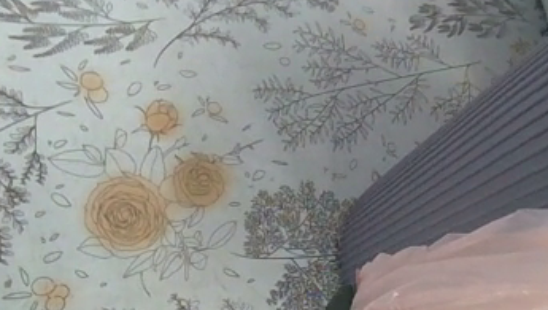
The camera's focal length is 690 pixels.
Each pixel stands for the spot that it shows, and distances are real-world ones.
Let me check the distance from the point at (x=432, y=35) to the point at (x=11, y=18).
They're about 25.5 centimetres apart.
is the camera less than 63 centimetres away from the point at (x=431, y=112)
yes
Am I right that the point at (x=499, y=73) is closer to the camera than the point at (x=11, y=18), or not?
no
80 centimetres — is the point at (x=118, y=116) closer than that to the camera?
yes
